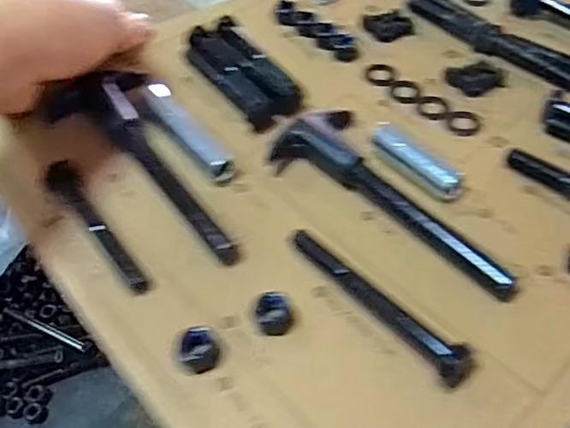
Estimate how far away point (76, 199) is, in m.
0.25
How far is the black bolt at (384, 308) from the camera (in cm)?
23.2
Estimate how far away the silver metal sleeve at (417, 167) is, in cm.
27.7
